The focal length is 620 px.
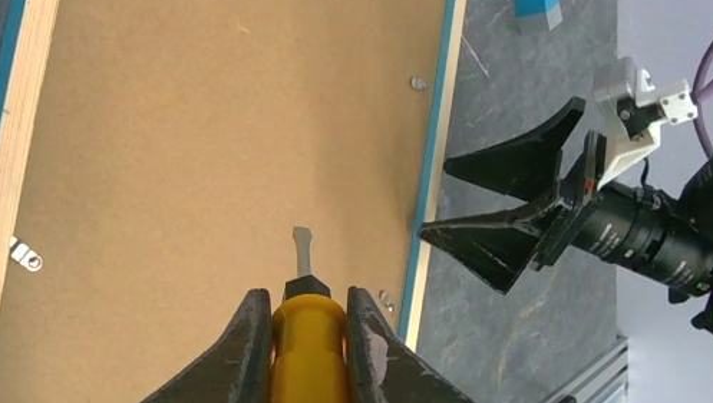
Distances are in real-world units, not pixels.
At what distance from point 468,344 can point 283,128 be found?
0.315m

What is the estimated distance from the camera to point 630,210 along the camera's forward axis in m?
0.448

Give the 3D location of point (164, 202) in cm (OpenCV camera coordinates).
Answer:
(-10.5, 0.1, 33.3)

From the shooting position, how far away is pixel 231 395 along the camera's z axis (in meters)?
0.082

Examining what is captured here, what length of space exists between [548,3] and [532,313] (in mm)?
328

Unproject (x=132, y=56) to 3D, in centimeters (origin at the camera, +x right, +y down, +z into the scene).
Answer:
(-11.6, -7.5, 31.7)

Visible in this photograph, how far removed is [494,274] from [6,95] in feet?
1.131

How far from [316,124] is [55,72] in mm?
175

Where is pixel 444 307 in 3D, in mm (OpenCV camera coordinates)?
(78, 96, 564)

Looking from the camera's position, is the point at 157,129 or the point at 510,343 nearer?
the point at 157,129

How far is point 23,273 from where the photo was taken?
0.922 feet

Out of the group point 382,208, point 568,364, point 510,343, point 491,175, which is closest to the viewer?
point 382,208

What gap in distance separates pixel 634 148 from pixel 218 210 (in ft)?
0.876

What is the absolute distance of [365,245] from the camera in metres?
0.461

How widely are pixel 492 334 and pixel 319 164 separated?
1.028 ft

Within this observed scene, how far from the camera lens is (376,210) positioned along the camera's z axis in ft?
1.545

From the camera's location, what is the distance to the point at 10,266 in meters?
0.276

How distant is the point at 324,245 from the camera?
0.428m

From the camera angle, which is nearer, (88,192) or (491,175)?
(88,192)

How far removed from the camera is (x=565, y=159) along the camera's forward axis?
514mm

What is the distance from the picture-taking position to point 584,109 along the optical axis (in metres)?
0.507

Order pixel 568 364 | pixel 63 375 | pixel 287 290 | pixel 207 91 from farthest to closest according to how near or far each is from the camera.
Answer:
pixel 568 364 → pixel 207 91 → pixel 63 375 → pixel 287 290
